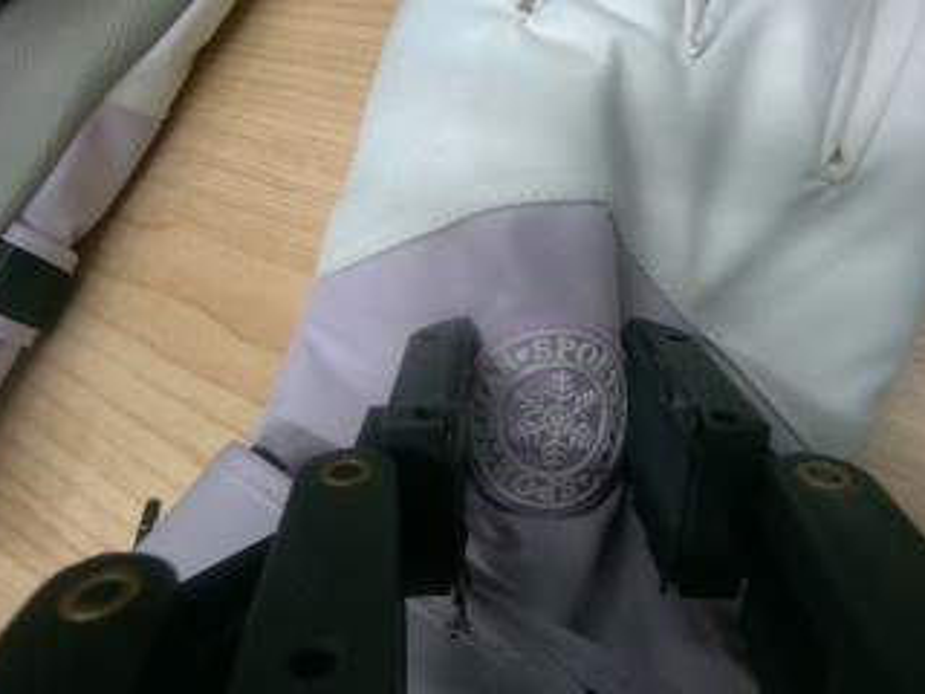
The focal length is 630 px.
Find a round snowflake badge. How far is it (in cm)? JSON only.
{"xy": [550, 374], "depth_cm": 9.1}
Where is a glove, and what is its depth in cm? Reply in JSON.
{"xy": [692, 166], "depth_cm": 10.0}
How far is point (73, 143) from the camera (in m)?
0.149
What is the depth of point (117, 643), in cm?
4.9
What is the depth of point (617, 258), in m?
0.099
